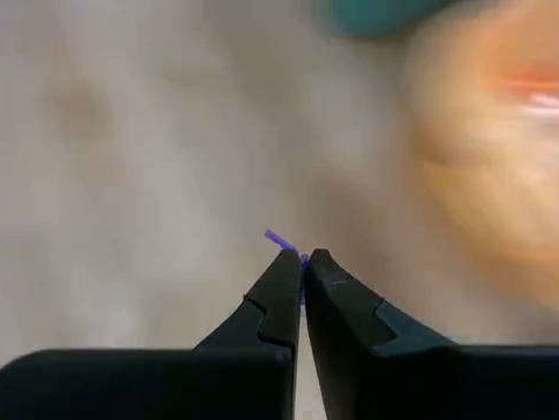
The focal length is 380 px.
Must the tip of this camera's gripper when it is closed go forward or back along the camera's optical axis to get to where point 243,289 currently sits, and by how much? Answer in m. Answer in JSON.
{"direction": "forward", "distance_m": 0.090}

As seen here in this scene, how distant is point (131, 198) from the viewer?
0.202 metres

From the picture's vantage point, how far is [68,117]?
0.207 metres

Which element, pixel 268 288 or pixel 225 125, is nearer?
pixel 268 288

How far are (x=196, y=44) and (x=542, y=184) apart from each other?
0.218 m

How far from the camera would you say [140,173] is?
205 millimetres

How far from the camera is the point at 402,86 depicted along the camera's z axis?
229 mm

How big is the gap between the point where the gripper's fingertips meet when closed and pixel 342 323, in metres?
0.039

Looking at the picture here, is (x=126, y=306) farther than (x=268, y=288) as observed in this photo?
Yes

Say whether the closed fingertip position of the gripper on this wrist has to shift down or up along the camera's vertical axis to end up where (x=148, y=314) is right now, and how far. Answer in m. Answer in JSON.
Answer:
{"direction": "down", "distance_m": 0.035}

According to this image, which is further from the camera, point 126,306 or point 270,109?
point 270,109

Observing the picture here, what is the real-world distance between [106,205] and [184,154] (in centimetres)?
5.0

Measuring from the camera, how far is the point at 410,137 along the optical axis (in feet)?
0.733

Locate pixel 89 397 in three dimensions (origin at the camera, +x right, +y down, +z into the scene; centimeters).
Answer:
(-1.8, 1.7, 3.4)

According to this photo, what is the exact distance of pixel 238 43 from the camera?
224 millimetres

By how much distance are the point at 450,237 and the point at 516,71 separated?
0.362 ft

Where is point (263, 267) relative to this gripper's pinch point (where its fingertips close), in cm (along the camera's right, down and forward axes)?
(-1.7, 1.2, 9.4)

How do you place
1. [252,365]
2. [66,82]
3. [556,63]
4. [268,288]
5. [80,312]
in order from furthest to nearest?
[556,63], [66,82], [80,312], [268,288], [252,365]

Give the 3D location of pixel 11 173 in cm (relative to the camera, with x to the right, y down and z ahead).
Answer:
(-14.4, -2.0, 19.8)

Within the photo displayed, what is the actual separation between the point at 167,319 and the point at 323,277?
13.2 centimetres

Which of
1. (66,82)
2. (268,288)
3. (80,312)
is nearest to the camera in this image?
(268,288)

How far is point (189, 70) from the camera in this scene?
21.8 centimetres

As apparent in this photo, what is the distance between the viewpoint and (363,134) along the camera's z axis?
0.726 ft

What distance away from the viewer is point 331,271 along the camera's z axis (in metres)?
0.091

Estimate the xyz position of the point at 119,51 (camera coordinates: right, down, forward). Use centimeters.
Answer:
(-9.3, -9.1, 21.6)

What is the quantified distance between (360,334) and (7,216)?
205 mm

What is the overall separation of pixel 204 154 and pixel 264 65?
0.065 m
